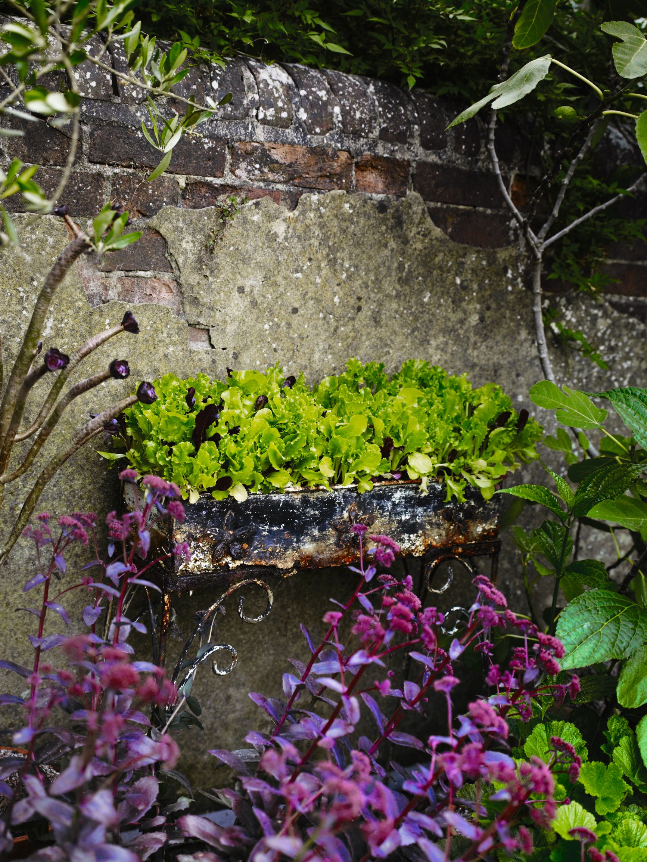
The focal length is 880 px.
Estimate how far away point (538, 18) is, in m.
1.44
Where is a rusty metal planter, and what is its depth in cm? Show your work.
Pixel: (307, 540)
Opposite edges: (160, 569), (496, 507)
Size in pixels = sqrt((496 - 160)**2 + (569 - 507)**2) = 342 px
Real size ~ 54.5 cm
Depth = focal length * real size / size in pixels = 880 * 54.5 / 342 = 140.2 cm
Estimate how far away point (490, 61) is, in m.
1.72
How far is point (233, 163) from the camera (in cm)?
154.9
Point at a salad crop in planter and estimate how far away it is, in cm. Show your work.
Pixel: (326, 432)
Opposite edges: (116, 439), (540, 428)
Size in pixels = sqrt((540 - 116)**2 + (439 - 428)**2) = 424 px
Real size ~ 69.3 cm
Depth = focal length * real size / size in pixels = 880 * 69.3 / 424 = 143.8 cm
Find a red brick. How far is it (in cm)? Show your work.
Pixel: (293, 164)
Opposite edges: (232, 158), (351, 171)
Size in pixels = sqrt((351 - 232)**2 + (171 - 158)**2) = 120 px
Real size ~ 21.9 cm
Depth = focal length * real size / size in pixels = 880 * 21.9 / 120 = 160.6 cm
